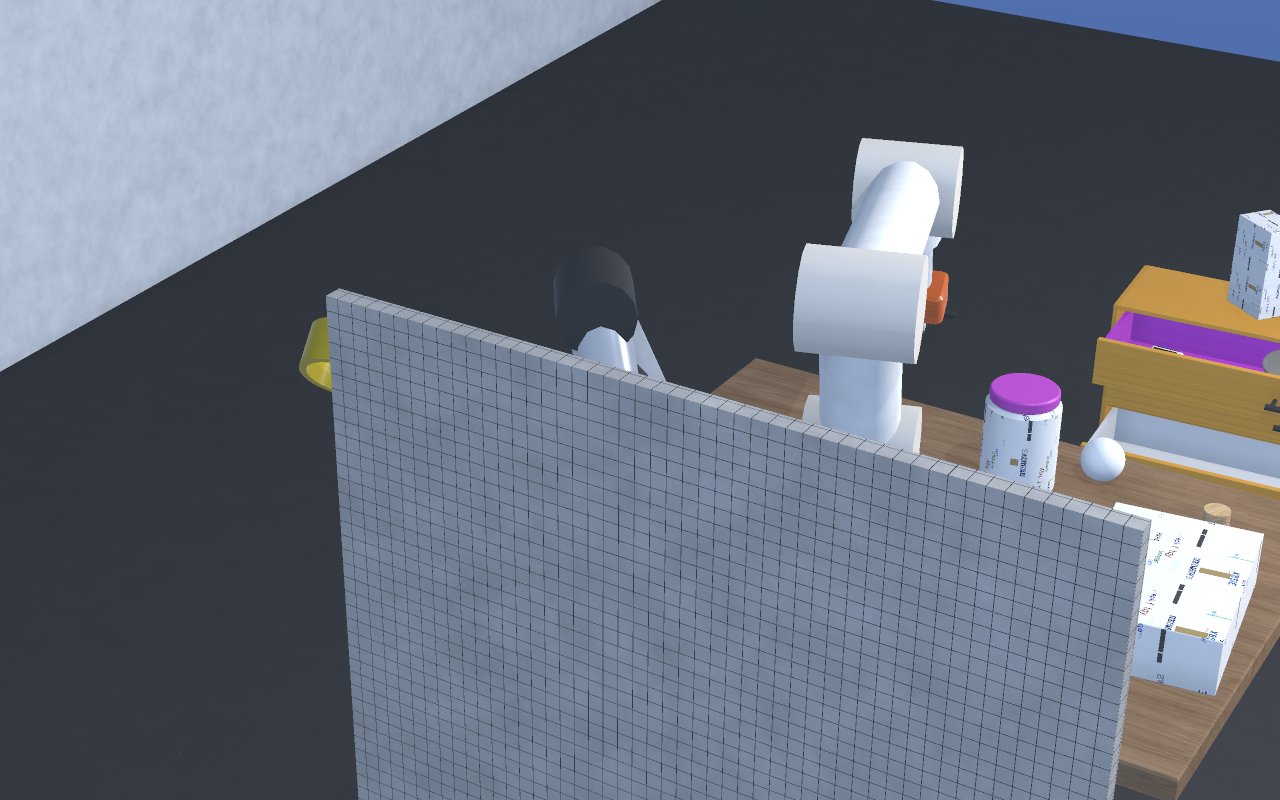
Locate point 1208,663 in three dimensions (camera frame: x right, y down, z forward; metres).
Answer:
(0.571, 0.265, 2.145)

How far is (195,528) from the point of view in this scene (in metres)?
4.060

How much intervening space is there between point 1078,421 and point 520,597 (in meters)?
2.660

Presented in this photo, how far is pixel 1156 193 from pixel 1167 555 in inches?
138.03

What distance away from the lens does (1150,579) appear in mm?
2233

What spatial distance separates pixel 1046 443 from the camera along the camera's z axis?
2.469 m

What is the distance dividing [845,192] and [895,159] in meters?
3.134

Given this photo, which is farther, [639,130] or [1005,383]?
[639,130]

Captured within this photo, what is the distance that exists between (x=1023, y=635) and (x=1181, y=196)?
4.082 m

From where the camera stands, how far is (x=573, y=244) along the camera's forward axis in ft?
17.330

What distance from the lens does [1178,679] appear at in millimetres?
2167

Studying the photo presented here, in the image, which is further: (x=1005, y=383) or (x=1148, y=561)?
(x=1005, y=383)

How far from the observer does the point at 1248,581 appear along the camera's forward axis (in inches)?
88.80

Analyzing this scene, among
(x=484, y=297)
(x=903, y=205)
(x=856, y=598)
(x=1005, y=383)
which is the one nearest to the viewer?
(x=856, y=598)

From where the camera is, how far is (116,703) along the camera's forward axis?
355.7 centimetres

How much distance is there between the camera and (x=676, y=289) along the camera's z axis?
5.050m

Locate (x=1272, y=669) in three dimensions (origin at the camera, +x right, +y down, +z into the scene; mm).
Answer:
(1088, 463, 3675)
